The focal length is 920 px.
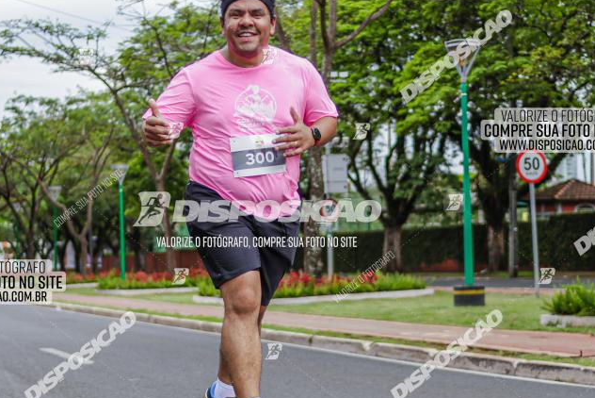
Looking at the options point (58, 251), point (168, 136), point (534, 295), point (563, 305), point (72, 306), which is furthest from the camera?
point (58, 251)

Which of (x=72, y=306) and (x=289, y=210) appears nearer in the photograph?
(x=289, y=210)

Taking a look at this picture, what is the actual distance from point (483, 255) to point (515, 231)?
7.28 meters

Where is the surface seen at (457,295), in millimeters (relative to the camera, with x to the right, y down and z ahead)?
(2681, 1623, 15449)

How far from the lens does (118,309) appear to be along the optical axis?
18813 mm

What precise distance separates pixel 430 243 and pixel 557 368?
1326 inches

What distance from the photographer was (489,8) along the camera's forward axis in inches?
1119

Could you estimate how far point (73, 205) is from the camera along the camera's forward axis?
47075 millimetres

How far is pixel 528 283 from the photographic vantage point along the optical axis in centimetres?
2690

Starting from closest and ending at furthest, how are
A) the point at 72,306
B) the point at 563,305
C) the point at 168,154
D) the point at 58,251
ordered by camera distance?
1. the point at 563,305
2. the point at 72,306
3. the point at 168,154
4. the point at 58,251

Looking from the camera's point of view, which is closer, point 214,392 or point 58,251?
point 214,392

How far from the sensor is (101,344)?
10.9 metres

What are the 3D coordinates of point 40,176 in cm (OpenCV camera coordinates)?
(-1176, -101, 4154)

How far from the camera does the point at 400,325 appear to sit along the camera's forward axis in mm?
12378

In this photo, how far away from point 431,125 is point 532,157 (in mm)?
16297

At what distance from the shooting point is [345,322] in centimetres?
1334

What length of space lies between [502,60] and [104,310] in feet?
50.0

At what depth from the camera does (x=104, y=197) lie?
5261 cm

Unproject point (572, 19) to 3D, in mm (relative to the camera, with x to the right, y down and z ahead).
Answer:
(7723, -5028, 26149)

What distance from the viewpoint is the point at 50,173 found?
146 ft

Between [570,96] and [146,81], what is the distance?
1347 cm

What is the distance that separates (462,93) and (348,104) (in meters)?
17.8
